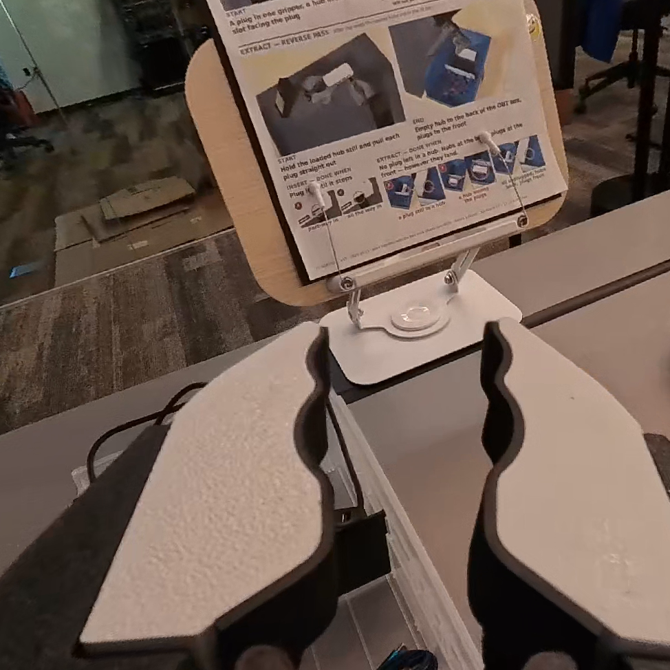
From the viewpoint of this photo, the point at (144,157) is one hundred eighty inches away.
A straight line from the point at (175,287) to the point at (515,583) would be one hundred four inches long.
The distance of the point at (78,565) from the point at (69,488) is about twenty-three inches.
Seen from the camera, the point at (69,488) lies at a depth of twenty-four inches.
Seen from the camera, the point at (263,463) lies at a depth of three inches.
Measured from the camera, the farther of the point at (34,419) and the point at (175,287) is the point at (175,287).
